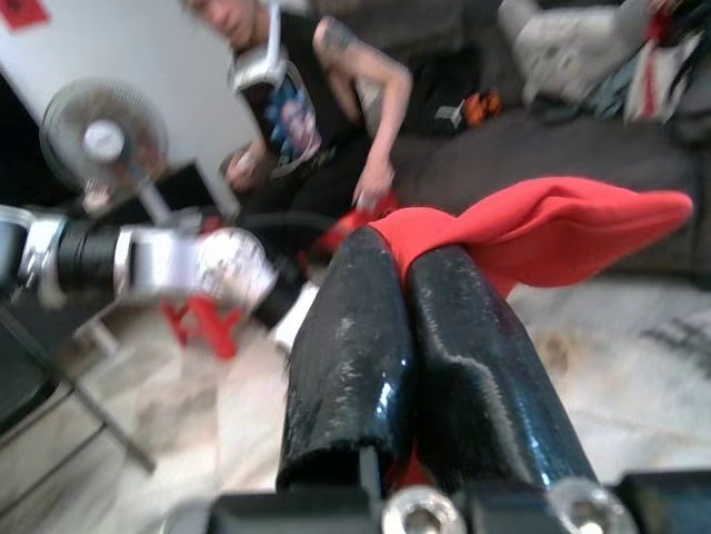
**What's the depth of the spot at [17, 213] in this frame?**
~35.2 cm

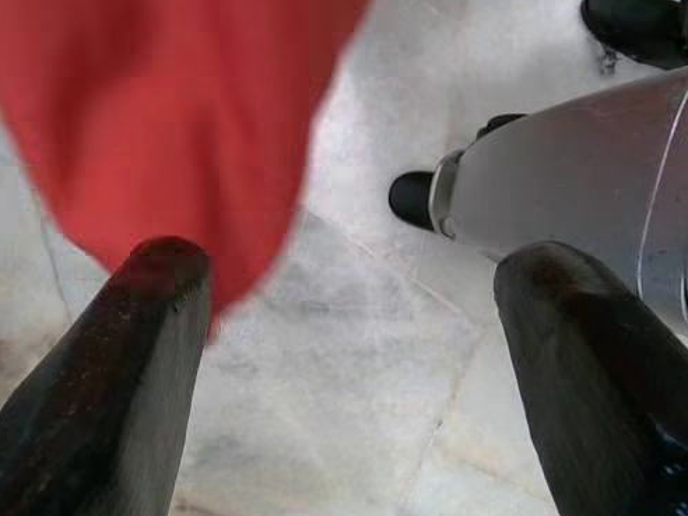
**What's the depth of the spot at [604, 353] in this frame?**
~7.1 cm

